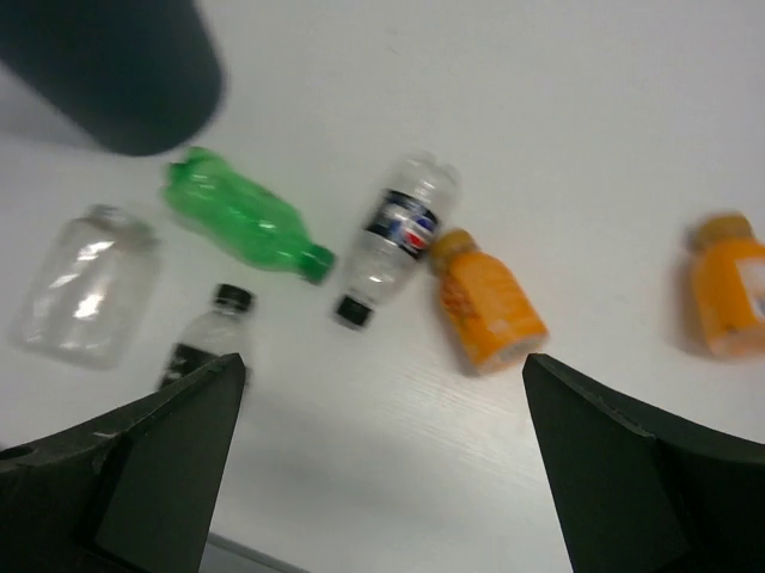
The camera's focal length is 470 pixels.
- If you put the labelled bottle at (421, 193) next to the dark blue label at (402, 220) on a table, which would be longer?
- The labelled bottle.
- For the dark blue label at (402, 220) to end up at the green bottle at (240, 214), does it shift right or left?
- Left.
- which way does the labelled bottle at (421, 193) need to move to get to the green bottle at (240, 214)? left or right?
- Left.
- With respect to the green bottle at (240, 214), is the orange bottle at (497, 325) on the right or the left as seen in the photo?
- Right.
- Is the green bottle at (240, 214) narrow enough to be grasped by fingers that can open only to 5 centimeters?
- No.
